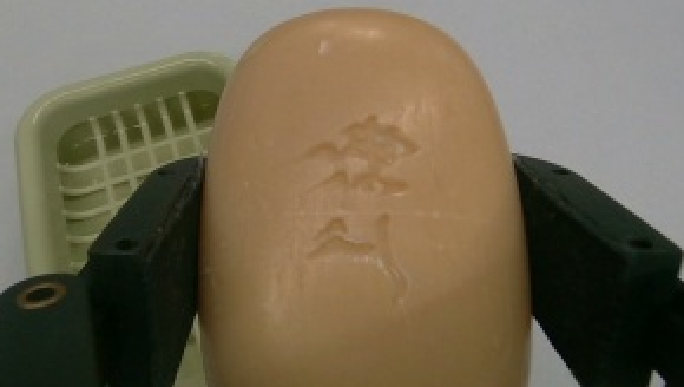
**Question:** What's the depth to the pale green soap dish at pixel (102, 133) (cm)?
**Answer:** Looks like 18.9cm.

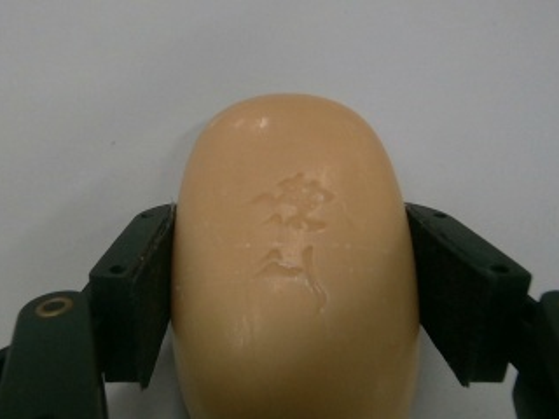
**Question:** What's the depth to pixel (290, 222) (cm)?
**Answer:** Looks like 7.6cm.

